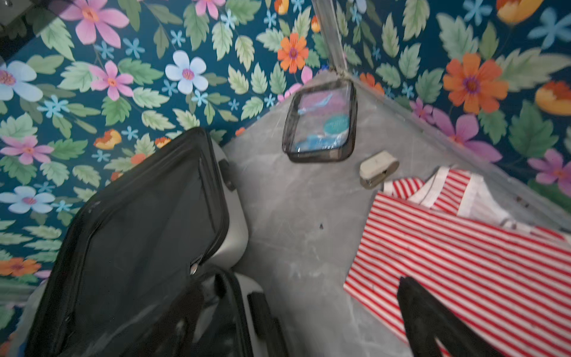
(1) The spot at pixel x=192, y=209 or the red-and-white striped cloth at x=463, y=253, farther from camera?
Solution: The spot at pixel x=192, y=209, it's more distant.
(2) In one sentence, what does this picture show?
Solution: An open suitcase, a clear pouch with dark edging, a small pale object and a red-and-white striped garment lie on a grey surface in front of a blue floral backdrop.
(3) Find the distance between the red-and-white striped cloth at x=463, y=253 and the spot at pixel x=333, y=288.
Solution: Approximately 16.8 cm.
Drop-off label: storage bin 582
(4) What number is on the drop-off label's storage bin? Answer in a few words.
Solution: Bin 582
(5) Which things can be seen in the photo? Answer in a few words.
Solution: Suitcase, clear pouch, striped garment, small pale object, floral backdrop
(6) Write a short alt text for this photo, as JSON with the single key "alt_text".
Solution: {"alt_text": "Open suitcase, clear pouch and striped garment on a grey surface against a floral backdrop"}
